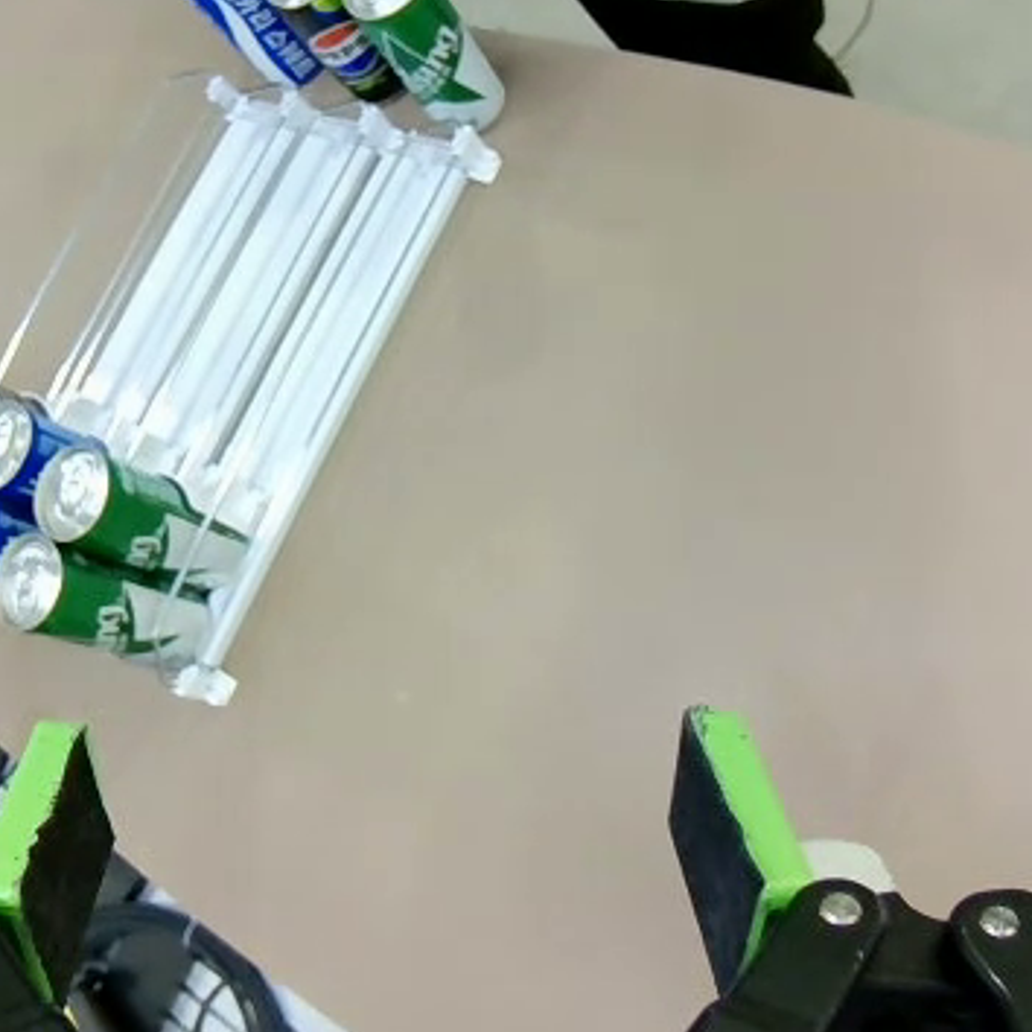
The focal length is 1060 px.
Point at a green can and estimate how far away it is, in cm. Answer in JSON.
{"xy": [400, 7], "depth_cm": 56.6}
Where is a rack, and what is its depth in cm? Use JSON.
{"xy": [225, 348], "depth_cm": 69.7}
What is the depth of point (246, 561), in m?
0.631
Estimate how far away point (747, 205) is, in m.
0.575
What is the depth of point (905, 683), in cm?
45.8
